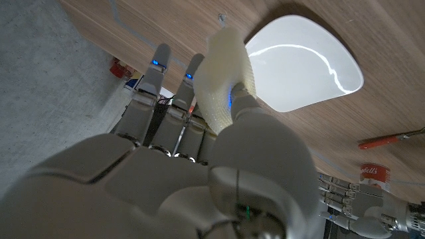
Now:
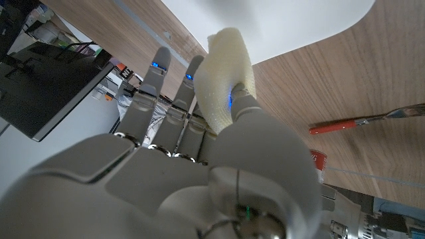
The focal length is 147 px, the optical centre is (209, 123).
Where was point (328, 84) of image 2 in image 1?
[360, 113]
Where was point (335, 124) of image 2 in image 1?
[380, 140]
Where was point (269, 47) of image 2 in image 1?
[309, 99]
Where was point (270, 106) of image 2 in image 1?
[318, 129]
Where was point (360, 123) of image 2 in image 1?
[402, 138]
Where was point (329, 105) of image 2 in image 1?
[368, 126]
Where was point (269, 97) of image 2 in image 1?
[316, 123]
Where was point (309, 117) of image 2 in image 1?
[355, 135]
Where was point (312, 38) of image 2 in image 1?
[336, 95]
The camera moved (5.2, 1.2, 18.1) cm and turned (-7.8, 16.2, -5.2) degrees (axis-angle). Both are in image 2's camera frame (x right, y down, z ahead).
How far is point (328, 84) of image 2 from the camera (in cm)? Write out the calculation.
Same point in image 1: (360, 113)
Lens distortion: small
With the camera's turn undone = (360, 113) rotated by (7.8, -16.2, 5.2) degrees = (295, 106)
Shift in x = 295 - 328 = -33 px
Pixels from centre = 295 - 209 = 86 px
Depth = (focal length * move right - pixels from centre * move ahead) / shift = (147 * 5.2 - 86 * 18.1) / (-33) = (764.4 - 1556.6) / (-33) = -792.2 / (-33) = 24.0 cm
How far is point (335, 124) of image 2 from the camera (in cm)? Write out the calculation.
Same point in image 1: (380, 140)
Lens distortion: small
With the camera's turn undone = (380, 140) rotated by (7.8, -16.2, 5.2) degrees = (303, 129)
Shift in x = 303 - 335 = -32 px
Pixels from centre = 303 - 209 = 94 px
Depth = (focal length * move right - pixels from centre * move ahead) / shift = (147 * 5.2 - 94 * 18.1) / (-32) = (764.4 - 1701.4) / (-32) = -937 / (-32) = 29.3 cm
